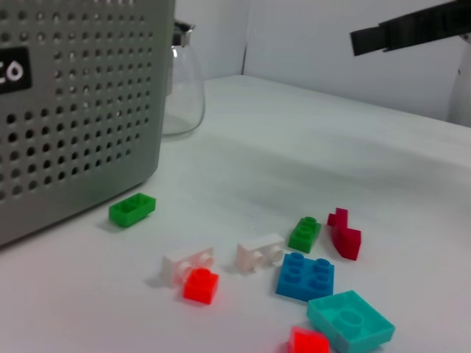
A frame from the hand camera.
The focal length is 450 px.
I'm wondering whether the green block seen at (x=126, y=212) is less wide than 0.03 m.
yes
Determine the length of the green block seen at (x=126, y=212). Answer in a sentence.
It measures roughly 0.035 m.
